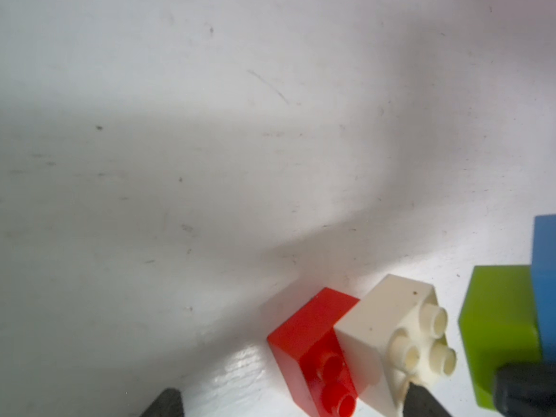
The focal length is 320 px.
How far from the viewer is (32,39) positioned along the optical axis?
0.249ft

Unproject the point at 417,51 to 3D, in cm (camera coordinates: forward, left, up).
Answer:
(14.5, -6.4, 6.7)

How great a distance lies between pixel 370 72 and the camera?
12.9 cm

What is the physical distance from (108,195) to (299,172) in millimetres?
59

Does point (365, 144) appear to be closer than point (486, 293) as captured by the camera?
No

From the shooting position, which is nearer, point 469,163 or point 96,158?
point 96,158

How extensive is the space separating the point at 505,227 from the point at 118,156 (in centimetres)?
22.2

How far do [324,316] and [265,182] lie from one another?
0.153ft

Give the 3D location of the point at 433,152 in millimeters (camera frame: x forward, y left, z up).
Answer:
(155, -77, 26)

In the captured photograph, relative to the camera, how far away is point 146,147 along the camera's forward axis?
88 mm

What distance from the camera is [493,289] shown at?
97 mm

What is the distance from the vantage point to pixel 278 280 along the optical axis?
0.366 ft

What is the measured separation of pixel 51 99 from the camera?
7.8 centimetres

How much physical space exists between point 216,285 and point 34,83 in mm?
65

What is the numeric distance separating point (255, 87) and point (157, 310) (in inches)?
2.74

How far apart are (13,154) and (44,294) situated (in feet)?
0.101

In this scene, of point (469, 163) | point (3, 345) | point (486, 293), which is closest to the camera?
point (3, 345)

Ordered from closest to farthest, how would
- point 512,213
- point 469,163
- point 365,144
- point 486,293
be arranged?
point 486,293 → point 365,144 → point 469,163 → point 512,213

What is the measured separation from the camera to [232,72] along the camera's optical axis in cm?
10.0

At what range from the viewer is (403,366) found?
0.087 metres

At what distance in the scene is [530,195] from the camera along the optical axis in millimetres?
217

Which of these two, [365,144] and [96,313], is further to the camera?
[365,144]

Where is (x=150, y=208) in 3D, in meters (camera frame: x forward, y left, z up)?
(0.089, 0.034, 0.000)
